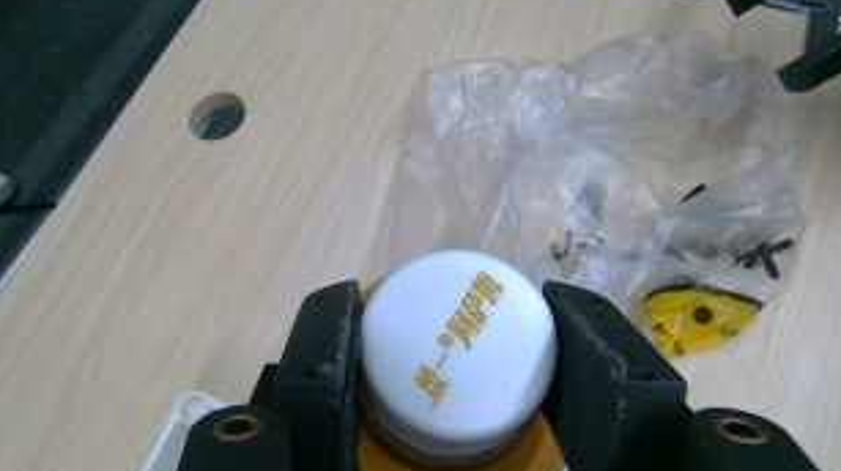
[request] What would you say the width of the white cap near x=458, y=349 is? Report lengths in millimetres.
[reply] About 30 millimetres, judging by the image.
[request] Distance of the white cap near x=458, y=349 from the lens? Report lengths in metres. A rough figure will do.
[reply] About 0.09 metres from the camera.
